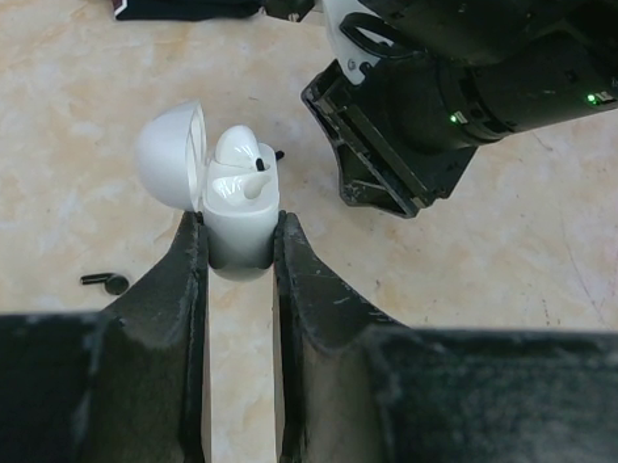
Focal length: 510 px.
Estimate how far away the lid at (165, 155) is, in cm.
14.6
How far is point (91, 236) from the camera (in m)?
0.35
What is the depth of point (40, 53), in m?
0.43
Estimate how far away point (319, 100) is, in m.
0.28
